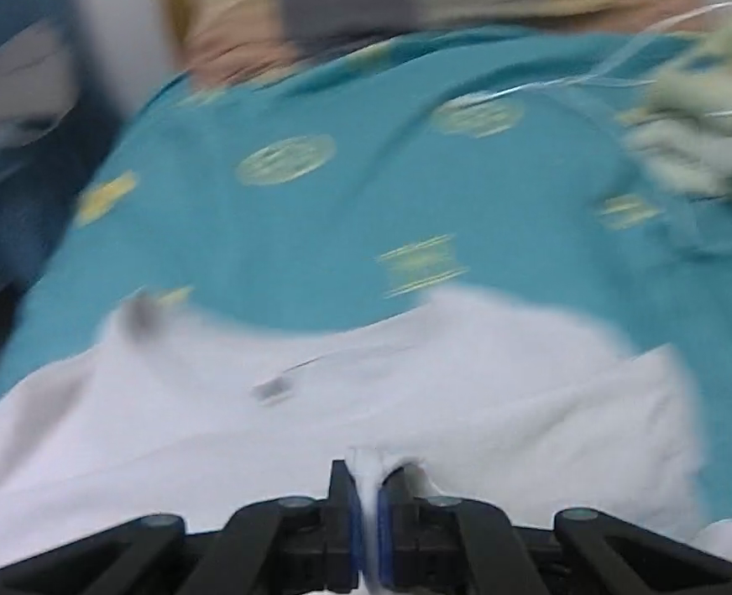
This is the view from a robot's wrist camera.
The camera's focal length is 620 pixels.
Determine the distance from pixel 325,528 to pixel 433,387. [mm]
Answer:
About 210 millimeters.
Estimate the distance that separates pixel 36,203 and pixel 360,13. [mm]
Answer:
Close to 554 millimeters.
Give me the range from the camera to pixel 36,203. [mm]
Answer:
852 millimeters, roughly.
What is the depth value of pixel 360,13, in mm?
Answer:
I'd estimate 682 millimeters.
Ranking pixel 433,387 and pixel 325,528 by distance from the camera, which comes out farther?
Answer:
Pixel 433,387, it's more distant.
